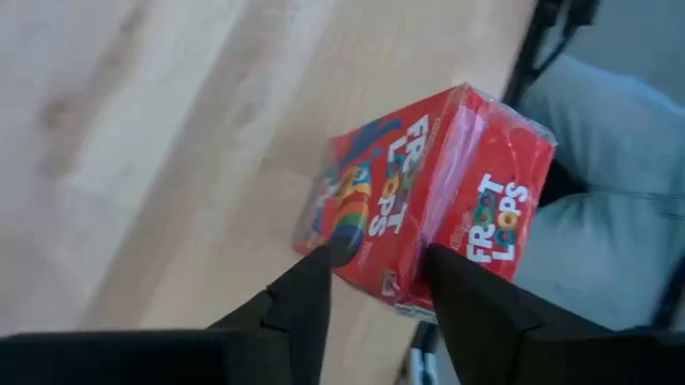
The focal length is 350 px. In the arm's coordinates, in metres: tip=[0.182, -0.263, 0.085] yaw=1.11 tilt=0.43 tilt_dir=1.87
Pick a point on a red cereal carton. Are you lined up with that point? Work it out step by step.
Red cereal carton: pixel (422, 193)
Spot straight below the gripper: (377, 256)
Error right in the image ≈ 0.011 m
Error up in the image ≈ 0.021 m
Image right, in the arm's axes = (cos(yaw), sin(yaw)) = (cos(1.11), sin(1.11)) = (0.445, 0.896)
Image up, in the arm's axes = (-sin(yaw), cos(yaw)) = (-0.896, 0.445)
Move = error right × image right + error up × image up = 0.011 × (0.445, 0.896) + 0.021 × (-0.896, 0.445) = (-0.014, 0.019) m
Target = tip + move = (0.182, -0.263) + (-0.014, 0.019) = (0.168, -0.244) m
Distance to move = √((-0.014)² + 0.019²) = 0.024 m
Lined up (within 0.02 m)? 0.024 ≥ 0.02, so no
